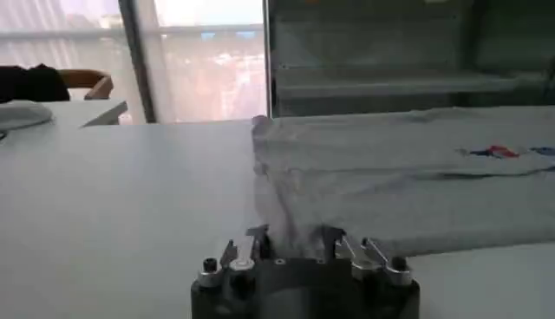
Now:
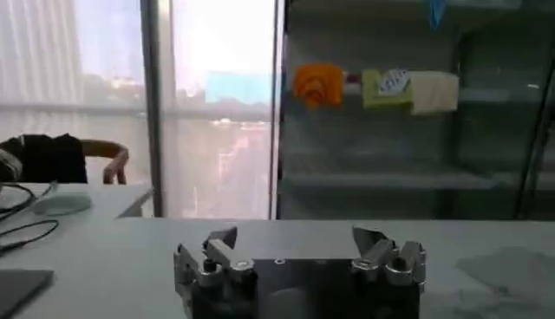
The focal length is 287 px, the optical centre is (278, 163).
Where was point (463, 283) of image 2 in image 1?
[486, 164]
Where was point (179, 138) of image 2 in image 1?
[165, 61]
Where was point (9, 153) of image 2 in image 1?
out of view
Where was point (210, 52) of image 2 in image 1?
out of view
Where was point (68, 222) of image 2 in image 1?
[24, 134]
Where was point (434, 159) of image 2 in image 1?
[447, 65]
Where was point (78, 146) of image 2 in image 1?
[56, 76]
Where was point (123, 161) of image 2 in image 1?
[106, 88]
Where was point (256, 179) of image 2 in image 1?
[253, 101]
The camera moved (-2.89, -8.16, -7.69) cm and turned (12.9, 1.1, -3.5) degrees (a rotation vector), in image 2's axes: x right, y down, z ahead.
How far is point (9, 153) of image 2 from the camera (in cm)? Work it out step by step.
In image 1: out of view, so can't triangulate
Depth by eye: about 128.0 cm
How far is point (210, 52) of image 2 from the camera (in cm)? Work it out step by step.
In image 1: out of view, so can't triangulate
Depth by eye: about 158.9 cm
